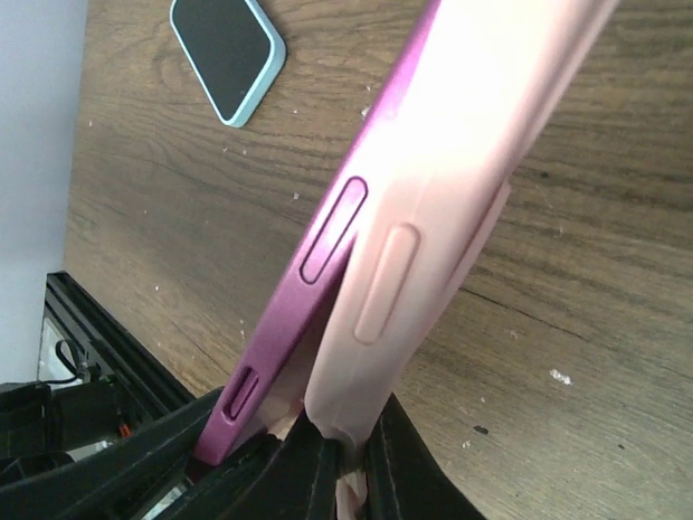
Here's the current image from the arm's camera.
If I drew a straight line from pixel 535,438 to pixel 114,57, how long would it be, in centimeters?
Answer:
Approximately 55.1 centimeters.
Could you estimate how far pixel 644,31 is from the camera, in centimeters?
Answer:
Approximately 16.6 centimeters.
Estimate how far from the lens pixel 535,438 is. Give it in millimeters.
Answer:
Approximately 195 millimeters.
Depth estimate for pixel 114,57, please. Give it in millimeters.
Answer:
Approximately 488 millimeters.
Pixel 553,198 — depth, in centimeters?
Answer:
Approximately 18.8 centimeters.
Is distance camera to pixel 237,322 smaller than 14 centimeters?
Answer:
No.
